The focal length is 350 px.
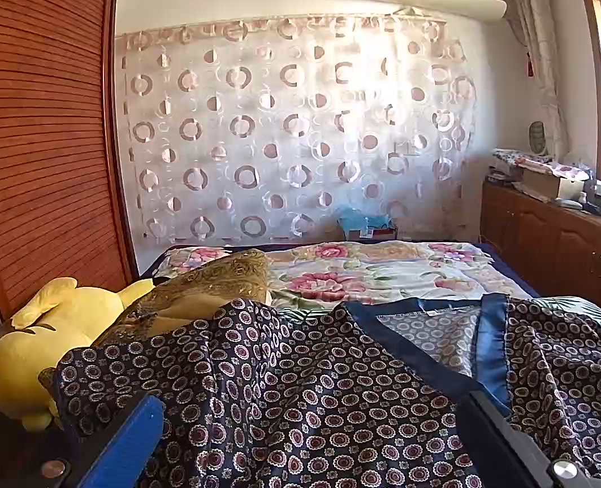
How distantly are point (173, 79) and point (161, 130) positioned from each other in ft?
1.106

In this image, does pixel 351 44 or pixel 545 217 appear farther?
pixel 351 44

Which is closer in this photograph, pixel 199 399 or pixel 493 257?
pixel 199 399

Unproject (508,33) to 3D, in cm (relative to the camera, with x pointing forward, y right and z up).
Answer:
(181.4, 143.1, 157.6)

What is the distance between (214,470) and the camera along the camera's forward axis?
182 mm

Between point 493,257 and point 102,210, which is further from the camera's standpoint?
point 493,257

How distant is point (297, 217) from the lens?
2187mm

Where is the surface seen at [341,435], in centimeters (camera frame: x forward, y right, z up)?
(24.1, 3.2, -14.8)

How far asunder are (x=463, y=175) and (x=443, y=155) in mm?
201

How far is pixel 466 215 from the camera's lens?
2173 millimetres

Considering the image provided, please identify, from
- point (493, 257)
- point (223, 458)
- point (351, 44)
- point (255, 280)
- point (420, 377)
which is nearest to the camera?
point (223, 458)

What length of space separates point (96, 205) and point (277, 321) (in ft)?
3.256

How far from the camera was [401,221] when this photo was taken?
7.176ft

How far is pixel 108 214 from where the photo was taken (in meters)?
1.142

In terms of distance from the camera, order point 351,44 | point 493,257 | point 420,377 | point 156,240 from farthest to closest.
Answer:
point 156,240, point 351,44, point 493,257, point 420,377

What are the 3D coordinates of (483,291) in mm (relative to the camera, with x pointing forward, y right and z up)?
(1071, 626, -146)

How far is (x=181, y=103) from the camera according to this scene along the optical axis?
196.0 cm

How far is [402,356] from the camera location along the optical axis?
336mm

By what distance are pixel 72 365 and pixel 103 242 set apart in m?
0.974

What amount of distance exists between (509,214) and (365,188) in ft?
3.021

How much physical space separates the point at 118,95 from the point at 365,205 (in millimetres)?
1781

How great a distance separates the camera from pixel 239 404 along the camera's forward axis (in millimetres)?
244

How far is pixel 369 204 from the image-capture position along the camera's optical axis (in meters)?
2.173
